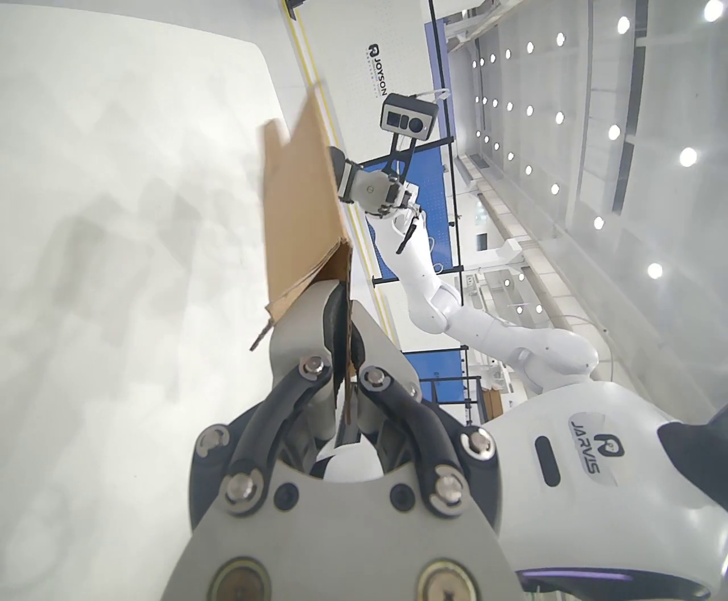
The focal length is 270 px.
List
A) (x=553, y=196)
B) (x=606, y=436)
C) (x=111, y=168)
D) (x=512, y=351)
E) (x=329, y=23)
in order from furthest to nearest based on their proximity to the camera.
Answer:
(x=553, y=196)
(x=329, y=23)
(x=512, y=351)
(x=606, y=436)
(x=111, y=168)

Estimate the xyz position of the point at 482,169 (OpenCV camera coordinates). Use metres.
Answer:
(3.122, -3.148, 6.199)

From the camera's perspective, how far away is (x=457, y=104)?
19.432ft

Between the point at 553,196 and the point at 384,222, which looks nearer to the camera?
the point at 384,222

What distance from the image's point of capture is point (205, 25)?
1220 millimetres

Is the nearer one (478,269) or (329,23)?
(329,23)

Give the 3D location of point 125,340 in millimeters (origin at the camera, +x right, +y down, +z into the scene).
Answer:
(-198, 31, 235)

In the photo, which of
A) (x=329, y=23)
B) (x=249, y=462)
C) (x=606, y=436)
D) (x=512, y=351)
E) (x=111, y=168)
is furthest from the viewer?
(x=329, y=23)

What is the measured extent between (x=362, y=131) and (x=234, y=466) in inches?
124.89

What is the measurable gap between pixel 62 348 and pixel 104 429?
7.3cm

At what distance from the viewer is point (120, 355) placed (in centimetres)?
22.9

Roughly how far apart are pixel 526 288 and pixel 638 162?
282.2 centimetres

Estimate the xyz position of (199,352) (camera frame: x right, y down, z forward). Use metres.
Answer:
(-0.173, 0.055, 0.314)

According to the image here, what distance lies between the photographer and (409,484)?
0.06 m

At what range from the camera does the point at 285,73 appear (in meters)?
2.02

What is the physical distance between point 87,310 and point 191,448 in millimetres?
175

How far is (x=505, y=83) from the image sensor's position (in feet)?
17.09

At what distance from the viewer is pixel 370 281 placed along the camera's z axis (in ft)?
11.75

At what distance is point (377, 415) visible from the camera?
0.08 m

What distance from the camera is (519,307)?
548.2 centimetres

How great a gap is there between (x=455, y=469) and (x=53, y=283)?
27.8 centimetres

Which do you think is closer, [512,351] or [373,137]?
[512,351]

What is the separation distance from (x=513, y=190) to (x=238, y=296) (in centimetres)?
697.8
